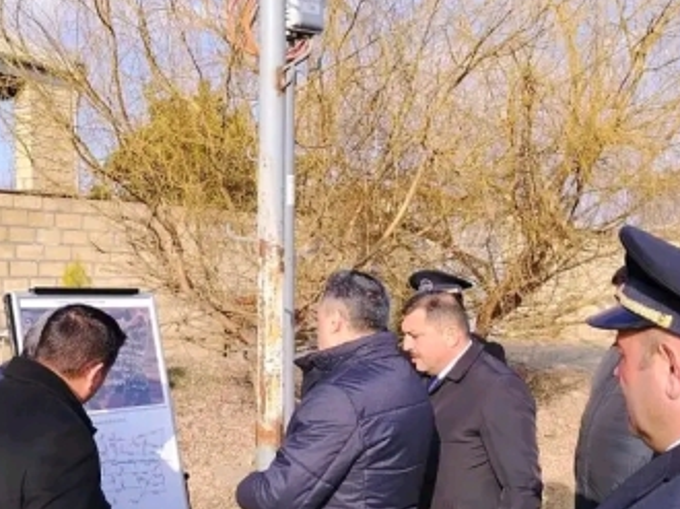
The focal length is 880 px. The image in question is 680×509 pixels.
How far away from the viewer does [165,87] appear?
773cm

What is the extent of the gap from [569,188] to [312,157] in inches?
103

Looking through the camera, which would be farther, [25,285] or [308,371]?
[25,285]

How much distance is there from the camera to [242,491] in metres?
2.54

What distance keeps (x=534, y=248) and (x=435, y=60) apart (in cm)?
222

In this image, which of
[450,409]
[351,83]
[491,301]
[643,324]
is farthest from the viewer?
[491,301]

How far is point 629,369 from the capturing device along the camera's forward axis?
4.89ft

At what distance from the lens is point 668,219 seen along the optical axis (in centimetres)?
939

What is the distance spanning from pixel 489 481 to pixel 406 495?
60 cm

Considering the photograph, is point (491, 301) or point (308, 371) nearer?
point (308, 371)

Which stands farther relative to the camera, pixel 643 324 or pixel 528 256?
pixel 528 256

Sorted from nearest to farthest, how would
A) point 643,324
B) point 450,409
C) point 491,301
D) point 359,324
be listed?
point 643,324 < point 359,324 < point 450,409 < point 491,301

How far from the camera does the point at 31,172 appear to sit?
30.9ft

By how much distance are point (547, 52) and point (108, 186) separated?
13.9 ft

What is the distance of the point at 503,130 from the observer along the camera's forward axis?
8.22 metres

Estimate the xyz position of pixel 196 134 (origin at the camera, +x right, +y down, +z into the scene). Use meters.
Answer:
(-1.28, -1.06, 7.82)

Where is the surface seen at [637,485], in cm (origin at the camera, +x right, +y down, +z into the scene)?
(46, 36, 139)

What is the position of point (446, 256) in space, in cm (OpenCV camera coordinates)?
(107, 3, 908)

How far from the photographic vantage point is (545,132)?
8.37m

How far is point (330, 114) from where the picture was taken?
764cm

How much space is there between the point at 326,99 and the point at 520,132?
191cm

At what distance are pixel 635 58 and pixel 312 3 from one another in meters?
5.55

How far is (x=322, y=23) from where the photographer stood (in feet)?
11.0
